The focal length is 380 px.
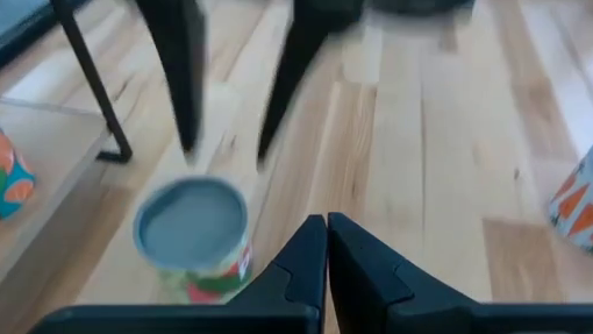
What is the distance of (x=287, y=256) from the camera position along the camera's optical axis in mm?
76

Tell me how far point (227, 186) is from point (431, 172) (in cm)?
17.8

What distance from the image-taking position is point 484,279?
0.253 meters

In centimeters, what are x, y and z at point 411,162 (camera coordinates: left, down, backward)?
(-9.7, -0.4, -32.1)

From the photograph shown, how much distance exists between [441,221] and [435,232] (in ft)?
0.037

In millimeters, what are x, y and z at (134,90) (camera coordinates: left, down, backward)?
(165, -78, -379)

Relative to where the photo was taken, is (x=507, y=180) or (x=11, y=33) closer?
(x=507, y=180)

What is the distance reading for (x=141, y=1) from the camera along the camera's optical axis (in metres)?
0.135

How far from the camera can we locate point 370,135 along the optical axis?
0.342m

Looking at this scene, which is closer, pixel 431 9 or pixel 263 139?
pixel 431 9

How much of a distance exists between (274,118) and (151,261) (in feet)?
0.323

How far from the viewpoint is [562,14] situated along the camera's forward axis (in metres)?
0.495

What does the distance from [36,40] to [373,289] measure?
0.520 meters

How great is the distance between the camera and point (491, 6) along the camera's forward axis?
0.506 m

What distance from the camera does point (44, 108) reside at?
0.965ft

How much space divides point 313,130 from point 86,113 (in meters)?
0.187

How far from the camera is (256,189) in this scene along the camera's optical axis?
0.986 ft

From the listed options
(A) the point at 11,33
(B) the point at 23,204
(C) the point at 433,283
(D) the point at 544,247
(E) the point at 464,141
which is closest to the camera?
(C) the point at 433,283

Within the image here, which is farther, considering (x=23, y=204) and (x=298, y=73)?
(x=23, y=204)

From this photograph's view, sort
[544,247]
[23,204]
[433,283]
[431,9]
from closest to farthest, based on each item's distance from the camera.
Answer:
[433,283]
[431,9]
[23,204]
[544,247]

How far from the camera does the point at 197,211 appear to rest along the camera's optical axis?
217 millimetres

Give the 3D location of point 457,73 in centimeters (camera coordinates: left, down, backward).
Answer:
(-17.3, -10.0, -40.6)

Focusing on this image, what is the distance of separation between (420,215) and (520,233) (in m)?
0.072
